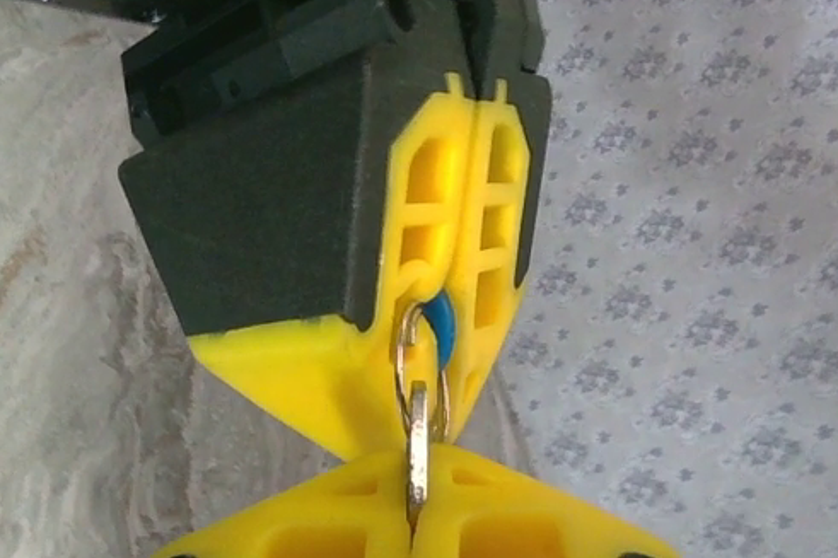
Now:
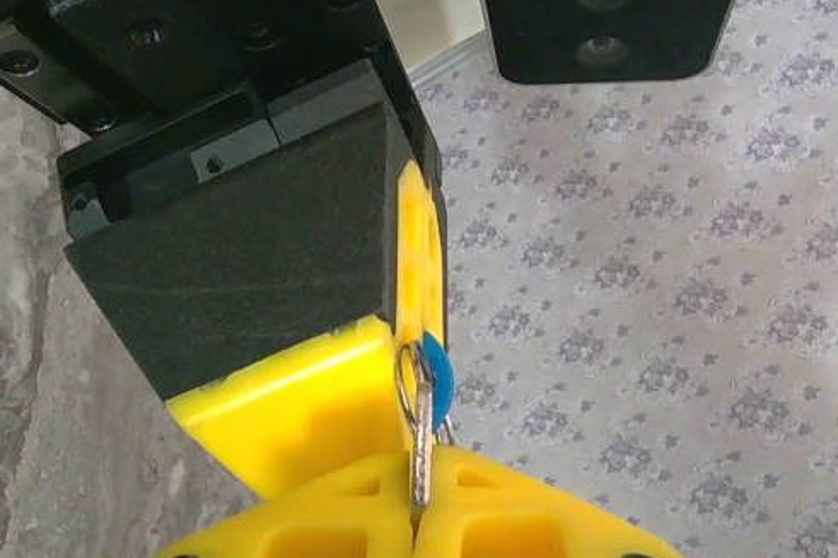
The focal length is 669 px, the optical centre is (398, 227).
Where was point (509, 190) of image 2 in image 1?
[645, 85]
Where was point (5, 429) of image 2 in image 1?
[173, 374]
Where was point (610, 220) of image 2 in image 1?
[769, 103]
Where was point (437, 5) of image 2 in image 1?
moved
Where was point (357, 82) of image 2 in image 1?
moved
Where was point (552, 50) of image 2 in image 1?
moved
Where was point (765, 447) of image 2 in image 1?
out of view
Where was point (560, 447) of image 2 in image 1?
[732, 357]
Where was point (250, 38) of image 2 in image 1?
moved
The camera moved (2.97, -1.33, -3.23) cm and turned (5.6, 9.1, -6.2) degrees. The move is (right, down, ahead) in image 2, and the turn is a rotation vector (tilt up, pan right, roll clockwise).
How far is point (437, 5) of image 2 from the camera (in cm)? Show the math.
In image 1: it moved, so can't triangulate
Depth ≈ 13.9 cm
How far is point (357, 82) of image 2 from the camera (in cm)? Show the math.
In image 1: it moved, so can't triangulate
Depth ≈ 11.2 cm
